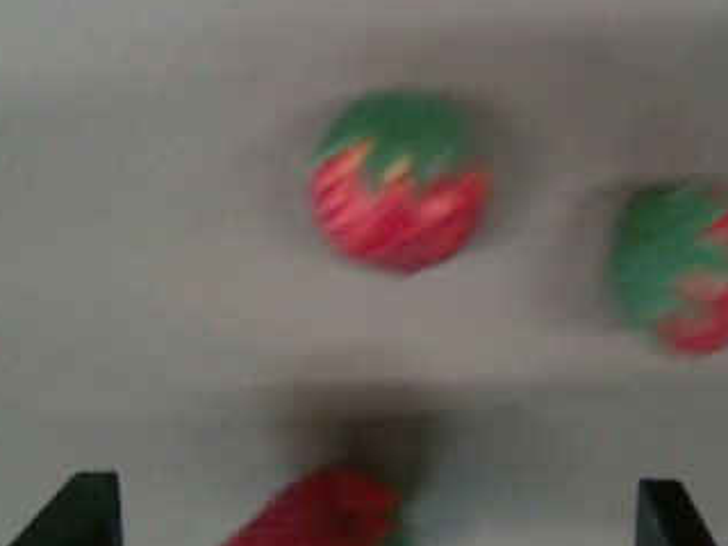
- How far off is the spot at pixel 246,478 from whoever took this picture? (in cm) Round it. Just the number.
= 21
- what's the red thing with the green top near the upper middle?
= a strawberry, maybe a toy one
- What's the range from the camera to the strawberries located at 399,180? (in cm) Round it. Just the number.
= 15
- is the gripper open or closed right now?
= it's open
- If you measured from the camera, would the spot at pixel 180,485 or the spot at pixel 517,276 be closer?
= spot at pixel 517,276
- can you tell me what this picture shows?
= a blurry view of three red and green strawberry-like objects on a plain greyish surface, with the dark tips of a gripper at the bottom corners.
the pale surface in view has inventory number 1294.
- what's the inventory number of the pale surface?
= its inventory number is 1294.
